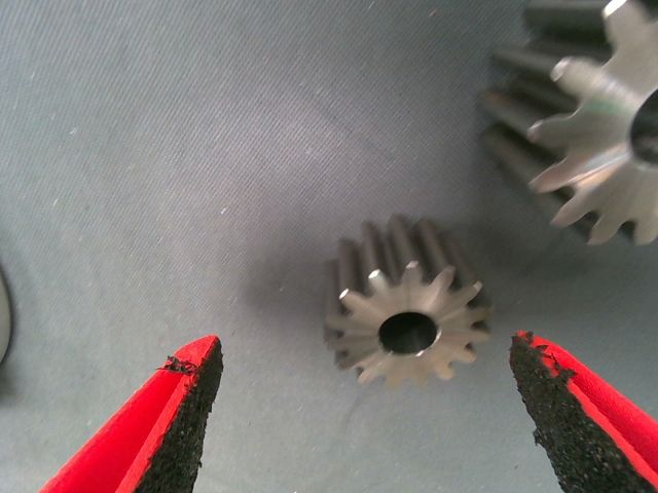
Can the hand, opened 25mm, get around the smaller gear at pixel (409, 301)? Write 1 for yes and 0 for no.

0

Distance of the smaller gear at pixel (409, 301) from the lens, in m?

around 0.095m

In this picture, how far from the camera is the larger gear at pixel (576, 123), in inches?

around 2.7in

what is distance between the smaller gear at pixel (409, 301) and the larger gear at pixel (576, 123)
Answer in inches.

around 2.0in

